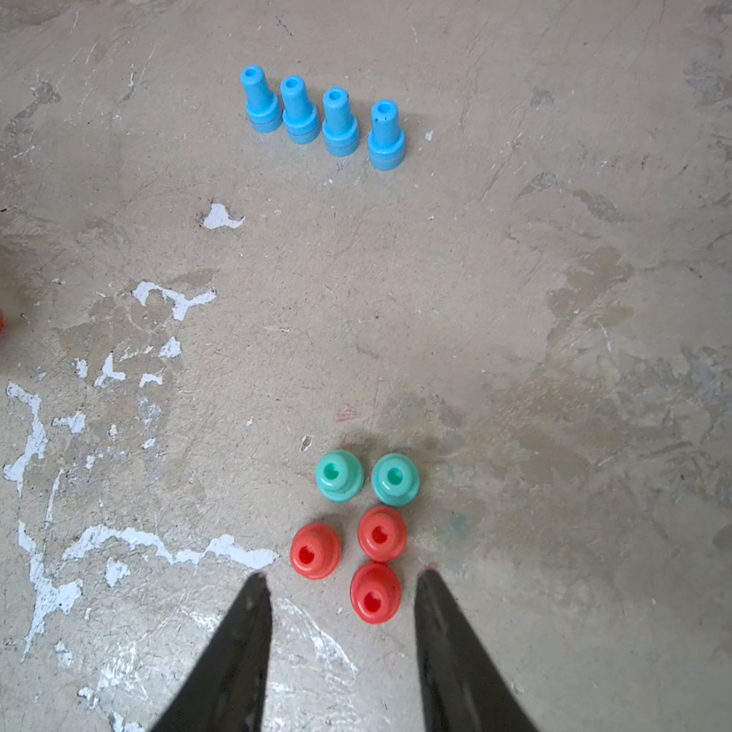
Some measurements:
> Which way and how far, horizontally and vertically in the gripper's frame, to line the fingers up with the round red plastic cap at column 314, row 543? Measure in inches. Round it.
left by 1 inch, then down by 3 inches
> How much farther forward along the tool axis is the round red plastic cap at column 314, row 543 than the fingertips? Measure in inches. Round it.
3 inches
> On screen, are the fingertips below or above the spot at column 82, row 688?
above
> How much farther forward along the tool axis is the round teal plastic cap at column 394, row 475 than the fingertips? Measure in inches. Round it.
4 inches
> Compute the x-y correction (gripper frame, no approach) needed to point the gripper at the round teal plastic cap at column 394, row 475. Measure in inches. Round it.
right by 1 inch, down by 2 inches
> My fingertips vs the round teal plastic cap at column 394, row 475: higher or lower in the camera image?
lower
